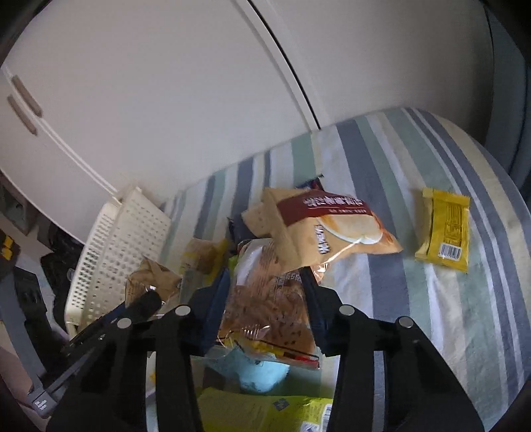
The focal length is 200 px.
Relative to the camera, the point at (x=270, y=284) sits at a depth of 0.11 metres.
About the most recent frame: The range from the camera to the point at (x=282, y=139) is 0.26 metres.
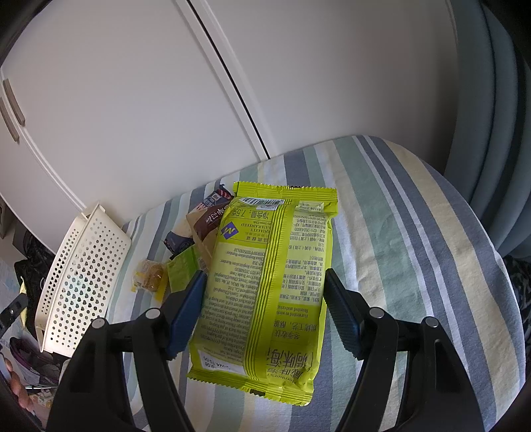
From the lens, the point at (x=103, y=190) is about 0.32 metres away.
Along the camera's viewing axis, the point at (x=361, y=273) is 0.15 metres out.
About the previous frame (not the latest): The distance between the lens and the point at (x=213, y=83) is 0.20 metres.
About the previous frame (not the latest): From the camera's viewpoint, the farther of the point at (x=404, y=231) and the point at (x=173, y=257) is the point at (x=173, y=257).
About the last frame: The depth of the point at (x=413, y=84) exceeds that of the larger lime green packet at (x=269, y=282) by 0.10 metres.
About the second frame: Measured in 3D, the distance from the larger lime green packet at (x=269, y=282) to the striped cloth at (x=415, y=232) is 0.16 metres.
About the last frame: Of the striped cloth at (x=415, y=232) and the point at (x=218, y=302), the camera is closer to the point at (x=218, y=302).
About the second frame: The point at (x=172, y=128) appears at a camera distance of 0.26 metres.
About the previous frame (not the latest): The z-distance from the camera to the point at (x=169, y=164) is 0.29 metres.
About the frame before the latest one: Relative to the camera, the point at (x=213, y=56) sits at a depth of 0.17 metres.
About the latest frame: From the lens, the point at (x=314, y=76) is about 0.21 metres away.
